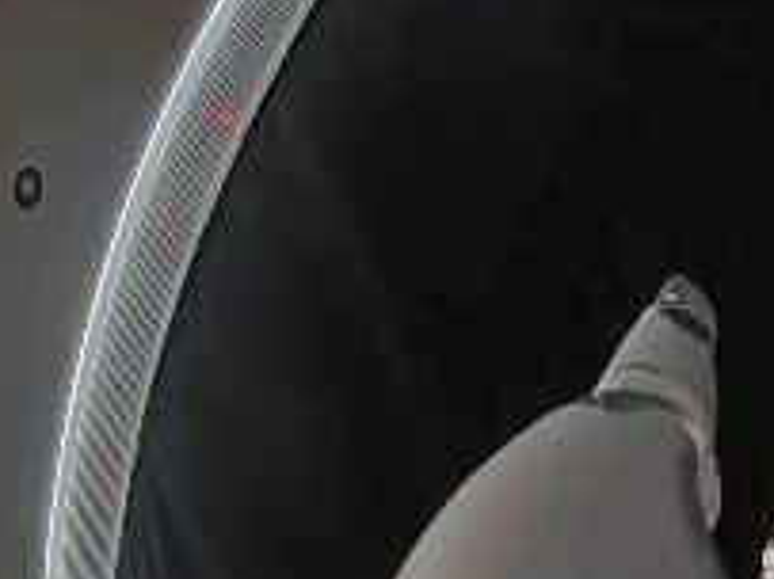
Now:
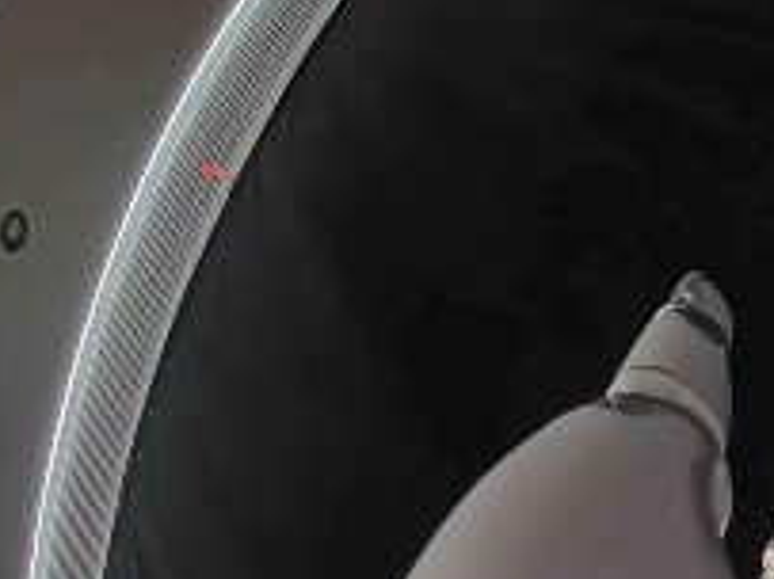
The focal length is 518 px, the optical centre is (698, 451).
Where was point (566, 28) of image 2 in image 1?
out of view
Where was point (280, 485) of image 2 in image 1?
[301, 418]
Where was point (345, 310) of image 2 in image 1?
[363, 245]
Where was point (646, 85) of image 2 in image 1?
[659, 21]
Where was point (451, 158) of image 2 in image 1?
[467, 94]
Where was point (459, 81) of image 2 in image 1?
[473, 20]
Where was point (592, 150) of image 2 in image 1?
[607, 84]
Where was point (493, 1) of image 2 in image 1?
out of view
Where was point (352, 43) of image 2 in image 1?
out of view
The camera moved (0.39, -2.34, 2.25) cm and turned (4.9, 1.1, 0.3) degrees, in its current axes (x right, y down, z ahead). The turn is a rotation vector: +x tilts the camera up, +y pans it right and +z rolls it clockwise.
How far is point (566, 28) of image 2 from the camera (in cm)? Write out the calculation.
Match in image 1: out of view, so can't triangulate
Estimated depth ~ 74.0 cm
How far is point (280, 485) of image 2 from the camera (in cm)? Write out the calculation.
Match in image 1: (301, 418)
Lens distortion: too large to triangulate
Estimated depth ~ 64.9 cm
